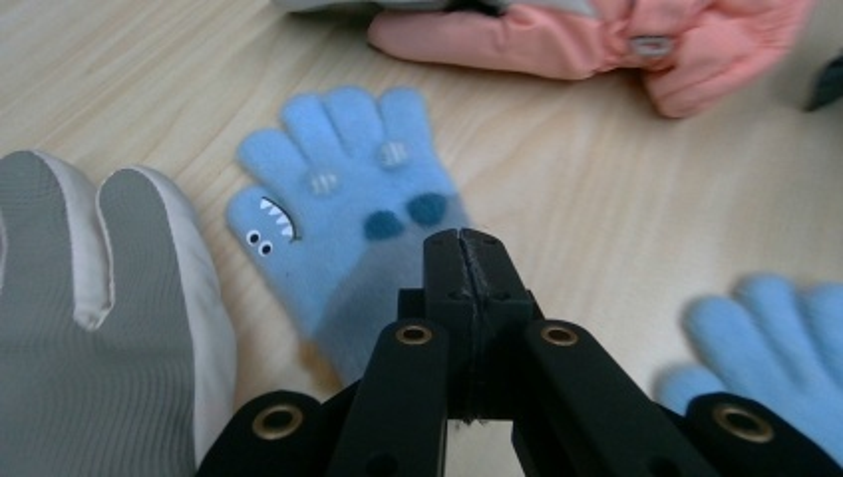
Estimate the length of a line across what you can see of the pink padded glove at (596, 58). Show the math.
Physical size ≈ 14.3 cm
Edges: (402, 58), (778, 58)
Size in pixels = 778 − 402 = 376 px
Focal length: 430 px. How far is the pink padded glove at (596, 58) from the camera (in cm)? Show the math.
Depth = focal length × physical size ÷ size in pixels = 430 × 14.3 ÷ 376 = 16.4 cm
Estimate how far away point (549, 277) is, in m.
0.153
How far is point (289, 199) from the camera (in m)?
0.156
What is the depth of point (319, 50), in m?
0.196
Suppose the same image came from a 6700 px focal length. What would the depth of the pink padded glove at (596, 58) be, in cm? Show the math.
Depth = focal length × physical size ÷ size in pixels = 6700 × 14.3 ÷ 376 = 254.8 cm
